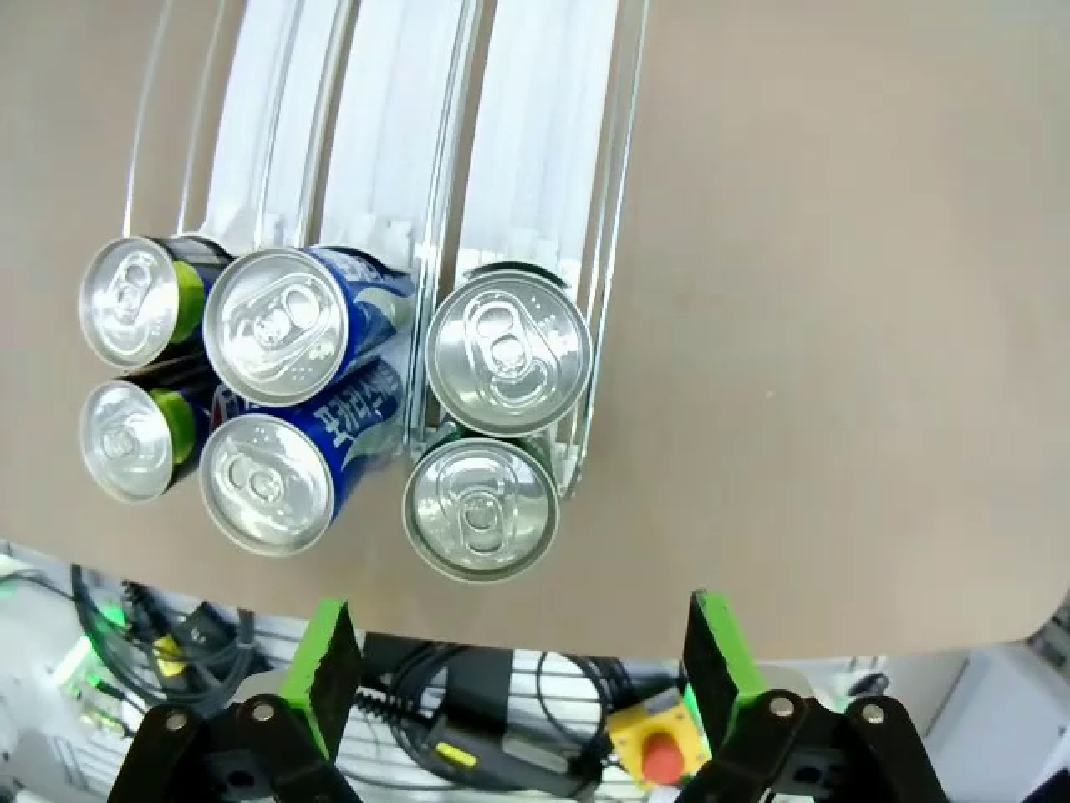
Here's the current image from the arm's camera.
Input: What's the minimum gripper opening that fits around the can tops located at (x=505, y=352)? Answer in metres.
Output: Somewhere near 0.051 m.
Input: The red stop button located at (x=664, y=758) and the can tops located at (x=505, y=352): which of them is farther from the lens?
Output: The farther one is the red stop button.
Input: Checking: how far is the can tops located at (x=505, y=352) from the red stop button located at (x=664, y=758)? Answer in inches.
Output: It's about 16.8 in.
